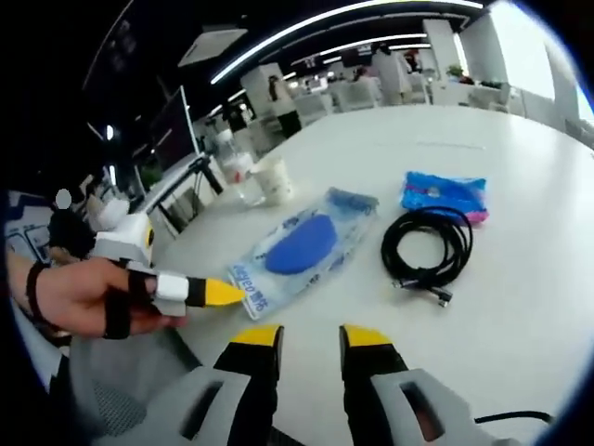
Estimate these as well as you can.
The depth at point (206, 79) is 127.2 in.
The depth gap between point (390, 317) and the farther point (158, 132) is 14.4 in.
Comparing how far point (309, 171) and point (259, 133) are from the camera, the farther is point (259, 133).
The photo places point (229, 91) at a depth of 137.7 in.
